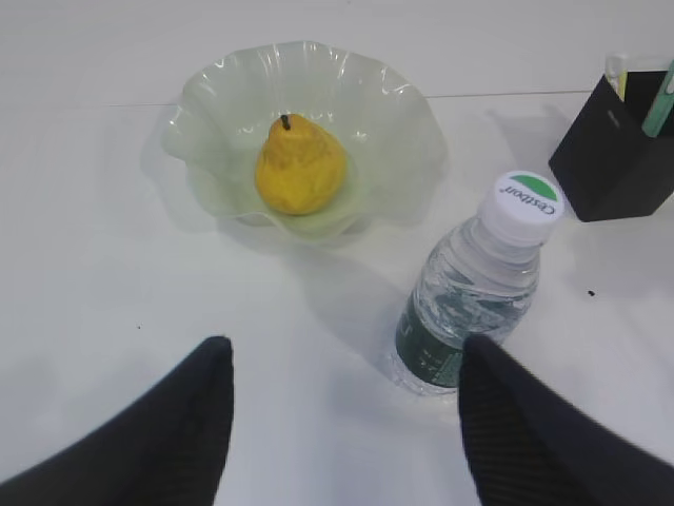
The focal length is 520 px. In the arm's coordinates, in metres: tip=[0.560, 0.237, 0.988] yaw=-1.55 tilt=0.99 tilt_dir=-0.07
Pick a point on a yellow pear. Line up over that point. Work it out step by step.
Yellow pear: pixel (300, 164)
Going straight down, the gripper lands: below the picture
Error right in the picture ≈ -0.008 m
Error up in the picture ≈ 0.218 m
Picture right, in the arm's axes = (cos(yaw), sin(yaw)) = (cos(-1.55), sin(-1.55)) = (0.021, -1.000)
Picture up, in the arm's axes = (-sin(yaw), cos(yaw)) = (1.000, 0.021)
Move = error right × picture right + error up × picture up = -0.008 × (0.021, -1.000) + 0.218 × (1.000, 0.021) = (0.218, 0.013) m
Goal = tip + move = (0.560, 0.237) + (0.218, 0.013) = (0.778, 0.250) m
Distance to move = √(0.218² + 0.013²) = 0.218 m
Lined up before the move (within 0.02 m)? 0.218 ≥ 0.02, so no
